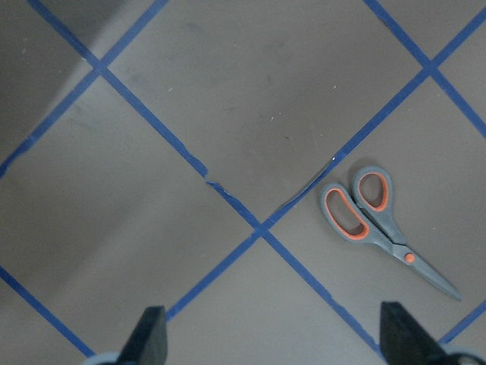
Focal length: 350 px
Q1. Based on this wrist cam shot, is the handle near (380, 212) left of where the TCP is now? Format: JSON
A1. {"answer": false}

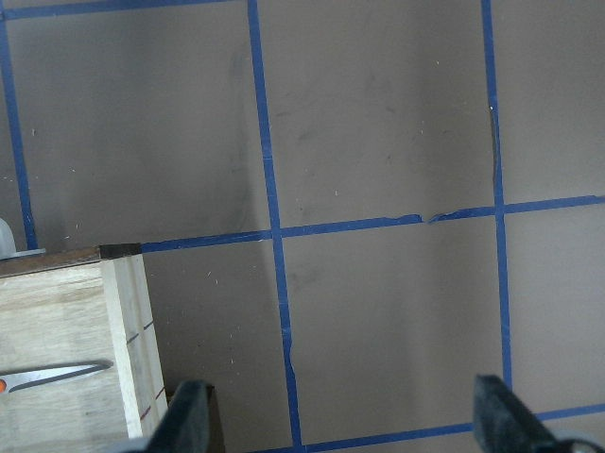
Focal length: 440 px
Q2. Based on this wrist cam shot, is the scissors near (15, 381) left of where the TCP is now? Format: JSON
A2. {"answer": true}

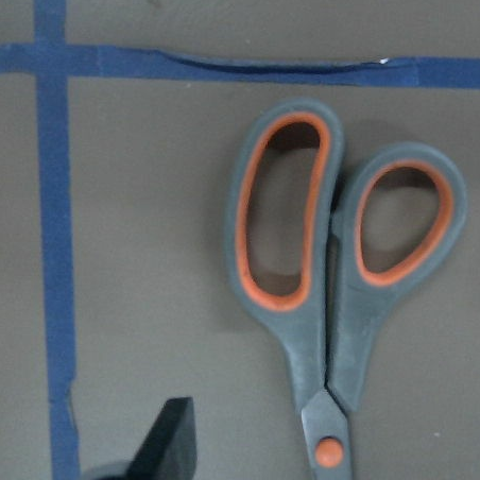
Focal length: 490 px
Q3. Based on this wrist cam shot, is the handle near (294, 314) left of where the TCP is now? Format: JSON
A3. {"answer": true}

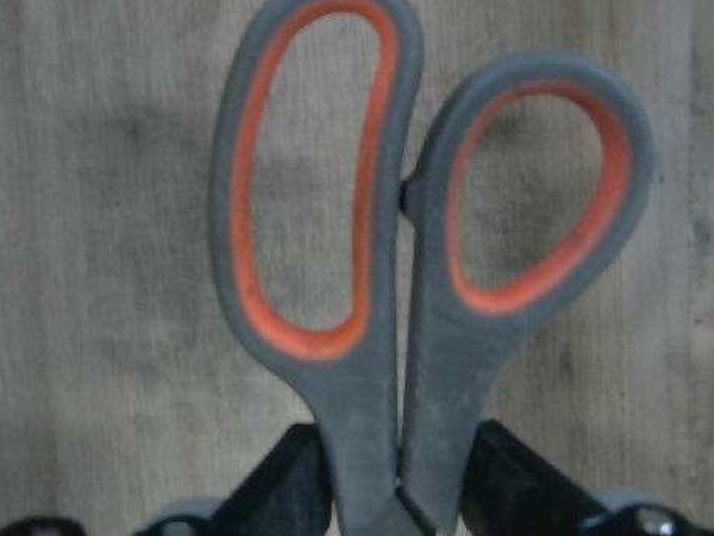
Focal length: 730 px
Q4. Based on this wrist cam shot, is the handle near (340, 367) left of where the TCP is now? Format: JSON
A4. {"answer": true}

